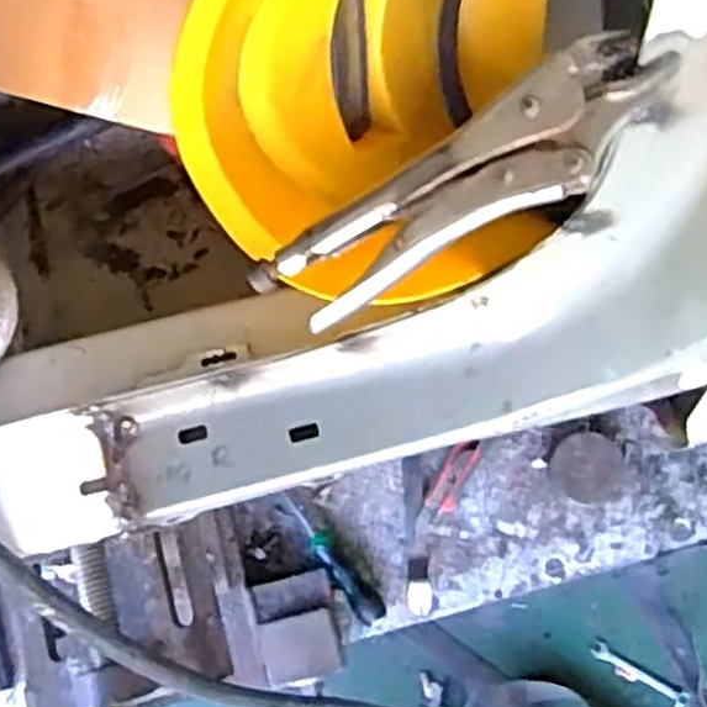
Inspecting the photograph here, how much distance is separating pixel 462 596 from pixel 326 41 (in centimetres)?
66.6

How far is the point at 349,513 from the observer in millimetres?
1056

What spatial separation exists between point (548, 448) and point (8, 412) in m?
0.635

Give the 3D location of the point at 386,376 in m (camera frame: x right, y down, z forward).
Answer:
(0.022, 0.016, 0.621)

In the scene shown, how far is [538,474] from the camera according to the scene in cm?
105.8

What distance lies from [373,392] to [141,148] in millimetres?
336

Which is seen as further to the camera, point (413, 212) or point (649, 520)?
point (649, 520)

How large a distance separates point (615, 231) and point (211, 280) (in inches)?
14.65

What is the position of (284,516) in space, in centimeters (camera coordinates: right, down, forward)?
(-7.8, 18.4, 105.1)

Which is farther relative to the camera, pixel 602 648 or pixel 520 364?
pixel 602 648

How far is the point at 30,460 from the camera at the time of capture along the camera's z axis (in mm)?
624

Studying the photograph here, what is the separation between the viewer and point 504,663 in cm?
150.2

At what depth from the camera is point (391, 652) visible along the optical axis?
151.6 centimetres

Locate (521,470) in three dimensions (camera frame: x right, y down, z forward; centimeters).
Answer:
(19.1, 13.4, 106.0)

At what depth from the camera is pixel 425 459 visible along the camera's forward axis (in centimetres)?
105.4

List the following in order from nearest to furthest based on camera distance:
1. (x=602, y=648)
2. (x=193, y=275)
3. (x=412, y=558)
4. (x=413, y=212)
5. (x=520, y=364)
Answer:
(x=413, y=212) < (x=520, y=364) < (x=193, y=275) < (x=412, y=558) < (x=602, y=648)

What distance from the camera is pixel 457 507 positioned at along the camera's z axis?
105.7 centimetres

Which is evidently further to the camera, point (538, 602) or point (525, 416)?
point (538, 602)

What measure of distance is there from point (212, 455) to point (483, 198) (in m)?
0.333

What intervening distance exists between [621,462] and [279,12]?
0.691 m

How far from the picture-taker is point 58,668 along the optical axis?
2.628 feet

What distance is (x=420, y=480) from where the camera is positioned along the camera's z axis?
1057 mm

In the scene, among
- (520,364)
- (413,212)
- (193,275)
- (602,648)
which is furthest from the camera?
(602,648)
